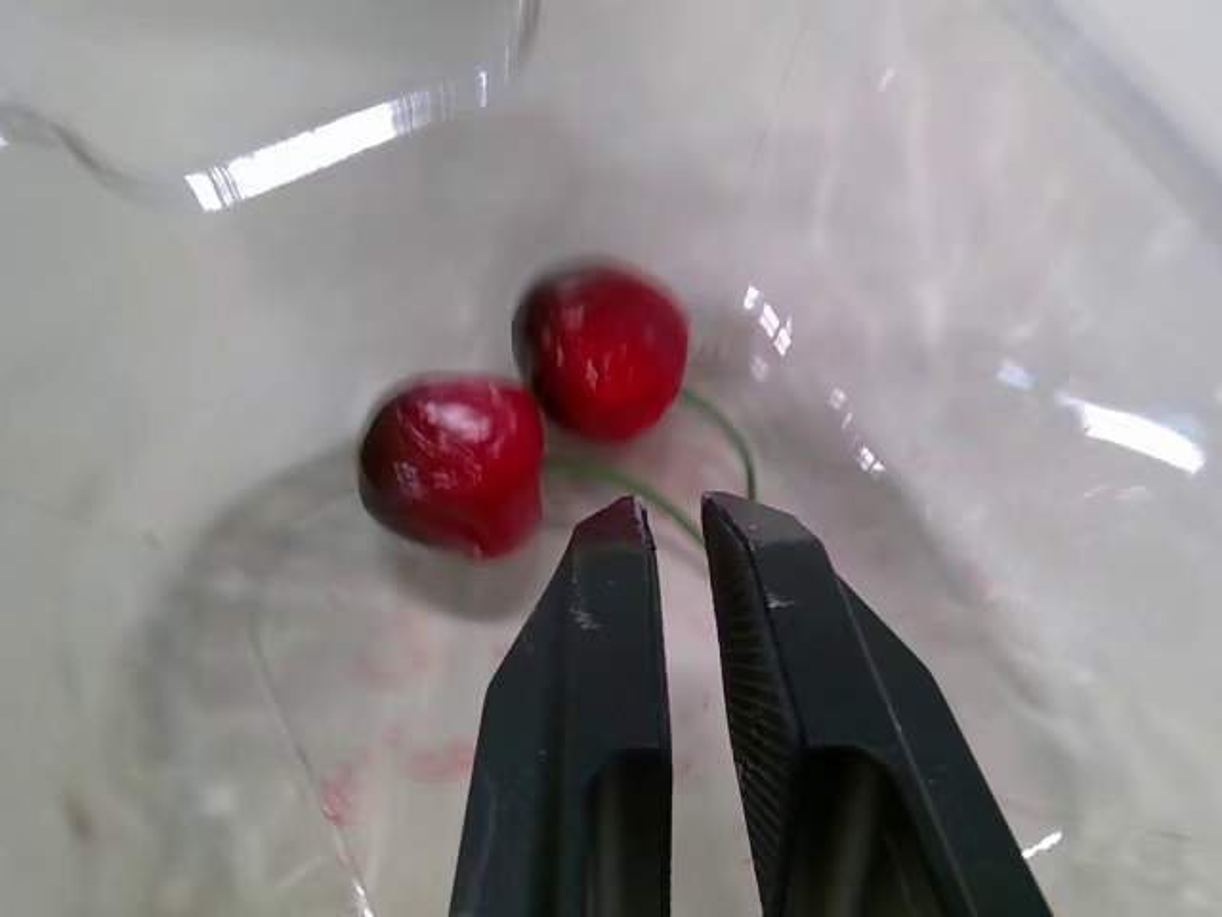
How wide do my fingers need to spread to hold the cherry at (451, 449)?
approx. 0.029 m
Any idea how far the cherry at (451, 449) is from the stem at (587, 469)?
approx. 0.034 m
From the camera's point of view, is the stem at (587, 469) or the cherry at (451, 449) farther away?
the stem
